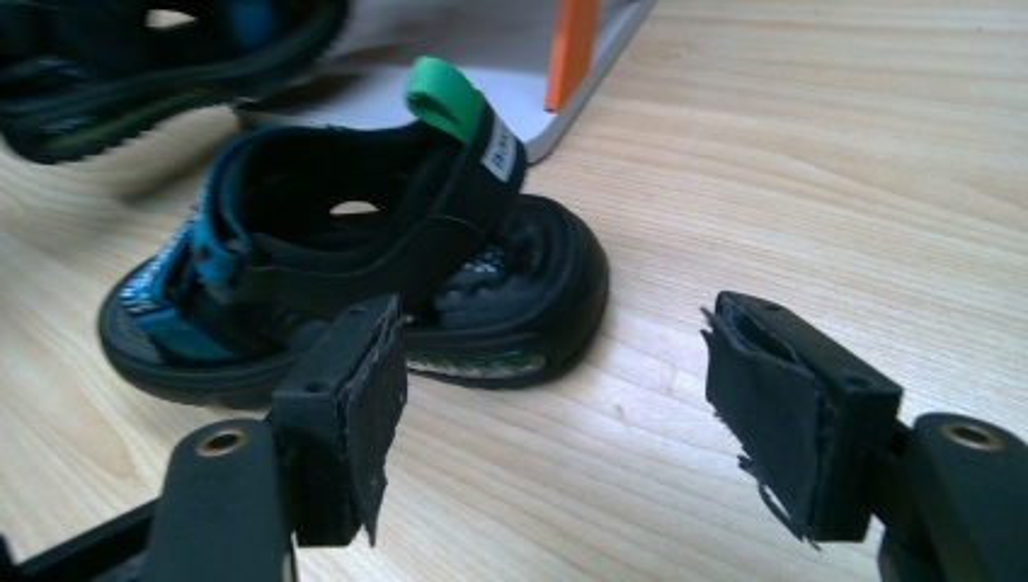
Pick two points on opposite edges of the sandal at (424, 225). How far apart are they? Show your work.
True span ≈ 13.7 cm
Edges: (168, 243), (576, 215)
Apparent span = √((576 − 168)² + (243 − 215)²) = 409 px
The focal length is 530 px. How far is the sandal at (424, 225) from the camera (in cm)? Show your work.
Distance = focal length × true span / apparent span = 530 × 13.7 / 409 = 17.8 cm
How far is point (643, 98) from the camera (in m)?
0.27
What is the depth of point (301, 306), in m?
0.15
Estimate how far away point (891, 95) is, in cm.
22.6
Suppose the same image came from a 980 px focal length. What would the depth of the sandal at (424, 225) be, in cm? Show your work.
Distance = focal length × true span / apparent span = 980 × 13.7 / 409 = 32.8 cm
